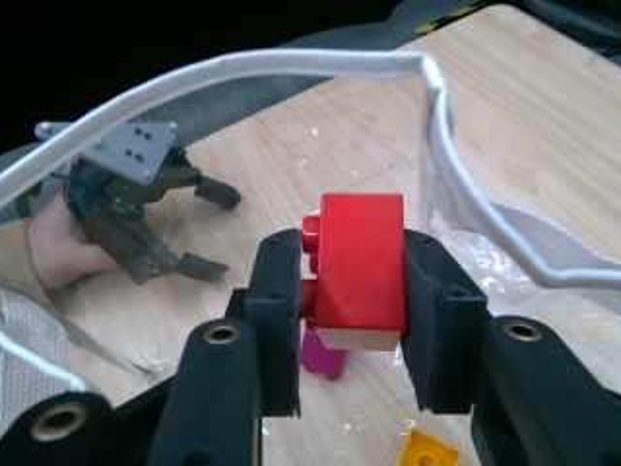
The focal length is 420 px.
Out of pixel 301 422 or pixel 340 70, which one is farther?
pixel 301 422

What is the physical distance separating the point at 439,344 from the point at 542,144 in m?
0.386

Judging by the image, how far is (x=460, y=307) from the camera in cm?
7.3

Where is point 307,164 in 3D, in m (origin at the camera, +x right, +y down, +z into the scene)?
(-0.003, -0.069, 0.423)

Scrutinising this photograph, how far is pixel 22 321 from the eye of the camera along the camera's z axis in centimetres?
17.4

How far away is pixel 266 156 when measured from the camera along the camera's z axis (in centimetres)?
43.8

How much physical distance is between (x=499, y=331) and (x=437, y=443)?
0.713 feet

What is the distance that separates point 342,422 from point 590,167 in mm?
305

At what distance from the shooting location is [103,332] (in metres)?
0.350

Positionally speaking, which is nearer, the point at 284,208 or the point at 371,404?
the point at 371,404

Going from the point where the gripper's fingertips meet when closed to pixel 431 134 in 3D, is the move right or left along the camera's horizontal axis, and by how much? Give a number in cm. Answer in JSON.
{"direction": "right", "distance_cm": 3.3}

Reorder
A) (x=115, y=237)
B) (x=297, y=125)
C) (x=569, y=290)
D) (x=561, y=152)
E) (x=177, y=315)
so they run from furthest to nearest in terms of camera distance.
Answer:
(x=297, y=125) → (x=561, y=152) → (x=177, y=315) → (x=115, y=237) → (x=569, y=290)

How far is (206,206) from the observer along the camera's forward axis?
412 mm

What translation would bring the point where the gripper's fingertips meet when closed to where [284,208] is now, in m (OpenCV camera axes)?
(-0.033, -0.029, 0.284)

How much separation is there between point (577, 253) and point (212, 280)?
0.278 metres

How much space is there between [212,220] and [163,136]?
11.5 cm

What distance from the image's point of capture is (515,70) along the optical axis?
1.484 feet

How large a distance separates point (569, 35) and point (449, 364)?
167.3 centimetres

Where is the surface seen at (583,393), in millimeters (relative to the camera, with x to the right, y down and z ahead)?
(36, 21, 55)

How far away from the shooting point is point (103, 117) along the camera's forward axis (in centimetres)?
17.4

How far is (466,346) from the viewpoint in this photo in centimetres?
7.5

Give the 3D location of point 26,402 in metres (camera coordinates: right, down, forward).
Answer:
(-0.117, 0.070, 0.172)

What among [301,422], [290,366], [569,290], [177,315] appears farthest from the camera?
[177,315]

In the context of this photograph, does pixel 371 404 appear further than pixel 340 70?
Yes

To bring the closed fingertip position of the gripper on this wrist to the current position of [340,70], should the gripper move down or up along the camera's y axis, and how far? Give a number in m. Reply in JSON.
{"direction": "up", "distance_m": 0.071}

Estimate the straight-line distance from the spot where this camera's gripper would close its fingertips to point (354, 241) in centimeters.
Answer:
1.0

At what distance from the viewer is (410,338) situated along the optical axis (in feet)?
0.298
